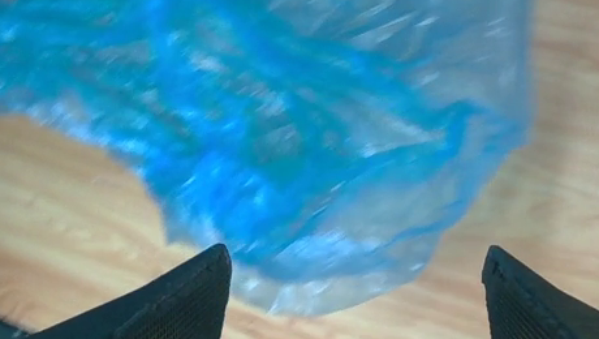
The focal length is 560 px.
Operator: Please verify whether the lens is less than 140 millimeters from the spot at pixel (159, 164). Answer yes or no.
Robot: No
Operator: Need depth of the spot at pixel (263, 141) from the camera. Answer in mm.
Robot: About 314 millimeters
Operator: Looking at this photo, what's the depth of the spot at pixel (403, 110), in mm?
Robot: About 281 millimeters
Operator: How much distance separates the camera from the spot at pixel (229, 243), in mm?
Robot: About 326 millimeters
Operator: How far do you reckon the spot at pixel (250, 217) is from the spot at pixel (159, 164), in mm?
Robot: About 67 millimeters
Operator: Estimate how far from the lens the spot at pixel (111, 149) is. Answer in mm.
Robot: About 364 millimeters
